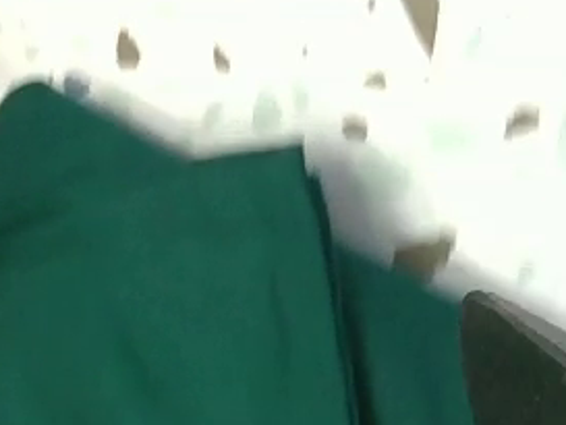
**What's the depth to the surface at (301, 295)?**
28.6 cm.

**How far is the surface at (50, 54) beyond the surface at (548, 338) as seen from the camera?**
29.0 cm.

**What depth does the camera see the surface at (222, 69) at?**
35.1 cm.

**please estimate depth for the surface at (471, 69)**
29.4 cm.

